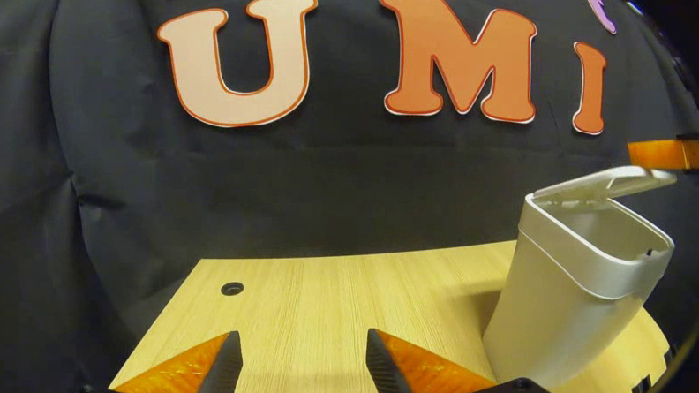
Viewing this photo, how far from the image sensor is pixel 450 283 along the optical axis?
0.56 m

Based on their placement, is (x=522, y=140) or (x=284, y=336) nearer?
(x=284, y=336)

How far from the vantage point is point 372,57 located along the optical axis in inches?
18.45

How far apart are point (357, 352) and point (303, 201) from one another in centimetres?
34.9

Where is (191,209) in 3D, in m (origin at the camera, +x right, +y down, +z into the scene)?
(-0.338, 0.029, 0.542)

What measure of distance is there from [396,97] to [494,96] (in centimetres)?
22.5

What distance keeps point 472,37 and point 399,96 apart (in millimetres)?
233

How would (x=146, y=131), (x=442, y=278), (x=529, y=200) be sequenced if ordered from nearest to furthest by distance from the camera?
1. (x=529, y=200)
2. (x=146, y=131)
3. (x=442, y=278)

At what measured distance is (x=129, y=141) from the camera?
0.44 m

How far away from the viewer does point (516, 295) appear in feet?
1.11

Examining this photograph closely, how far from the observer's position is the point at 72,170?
35.7 cm

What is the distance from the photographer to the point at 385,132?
53.7 centimetres

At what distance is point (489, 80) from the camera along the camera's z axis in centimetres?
50.0

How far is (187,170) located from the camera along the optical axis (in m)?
0.51

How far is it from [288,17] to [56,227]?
627mm

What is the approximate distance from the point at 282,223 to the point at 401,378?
53.2 centimetres

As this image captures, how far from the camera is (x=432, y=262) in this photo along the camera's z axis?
63.2 centimetres

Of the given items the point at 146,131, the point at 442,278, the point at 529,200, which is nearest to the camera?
the point at 529,200

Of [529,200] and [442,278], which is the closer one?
[529,200]

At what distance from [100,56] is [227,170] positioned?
1.367 ft

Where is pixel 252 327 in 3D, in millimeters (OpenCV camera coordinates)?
(-165, 265, 433)

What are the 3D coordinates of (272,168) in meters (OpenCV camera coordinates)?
(-0.150, -0.065, 0.538)
